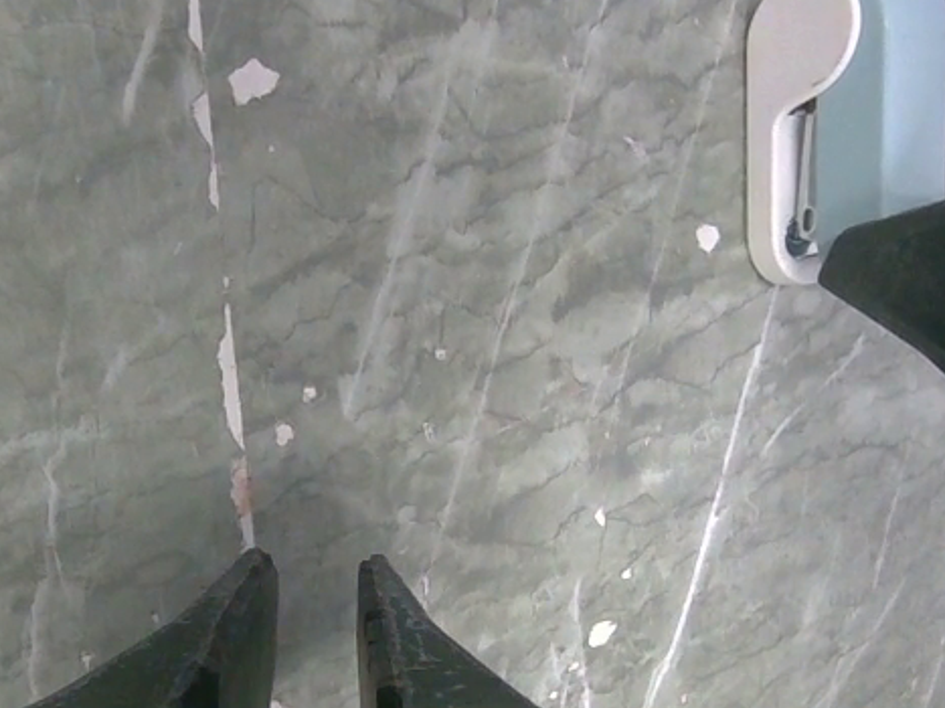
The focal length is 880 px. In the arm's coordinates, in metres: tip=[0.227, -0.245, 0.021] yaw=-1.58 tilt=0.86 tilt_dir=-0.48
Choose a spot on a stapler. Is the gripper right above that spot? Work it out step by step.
Stapler: pixel (848, 33)
Where the gripper would land: (276, 550)
Offset right in the picture ≈ 0.115 m
Offset up in the picture ≈ 0.103 m
Picture right, in the arm's axes = (cos(yaw), sin(yaw)) = (cos(-1.58), sin(-1.58)) = (-0.009, -1.000)
Picture up, in the arm's axes = (-sin(yaw), cos(yaw)) = (1.000, -0.009)
Move = offset right × picture right + offset up × picture up = 0.115 × (-0.009, -1.000) + 0.103 × (1.000, -0.009) = (0.102, -0.116) m
Goal = tip + move = (0.227, -0.245) + (0.102, -0.116) = (0.329, -0.361) m
Length of the move = √(0.102² + (-0.116)²) = 0.154 m
Lined up (within 0.02 m)? 0.154 ≥ 0.02, so no
